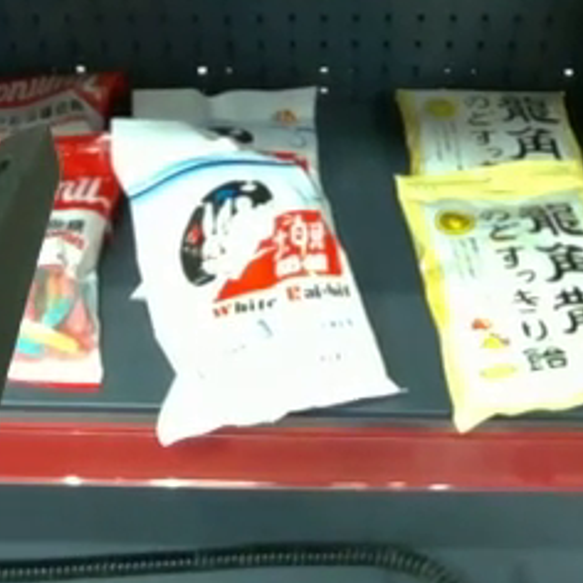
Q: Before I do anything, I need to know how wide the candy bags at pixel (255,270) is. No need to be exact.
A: 5 inches.
